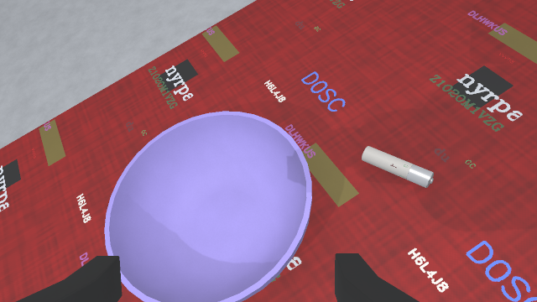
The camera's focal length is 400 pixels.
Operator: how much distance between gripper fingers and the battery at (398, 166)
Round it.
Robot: 16 cm
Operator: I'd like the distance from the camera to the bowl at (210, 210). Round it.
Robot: 27 cm
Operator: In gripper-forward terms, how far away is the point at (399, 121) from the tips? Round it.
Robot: 16 cm
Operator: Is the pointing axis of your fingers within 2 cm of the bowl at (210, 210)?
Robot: no
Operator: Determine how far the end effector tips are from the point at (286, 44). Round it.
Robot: 26 cm
